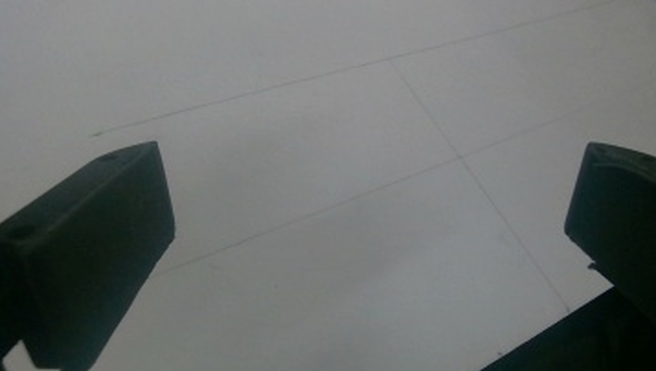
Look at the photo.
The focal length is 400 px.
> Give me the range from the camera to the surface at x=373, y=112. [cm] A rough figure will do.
26
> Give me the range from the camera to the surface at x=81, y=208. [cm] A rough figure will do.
6
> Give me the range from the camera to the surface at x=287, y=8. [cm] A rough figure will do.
30
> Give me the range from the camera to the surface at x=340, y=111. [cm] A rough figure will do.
26
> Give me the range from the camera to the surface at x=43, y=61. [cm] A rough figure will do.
25
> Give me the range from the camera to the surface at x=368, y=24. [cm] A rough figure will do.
31
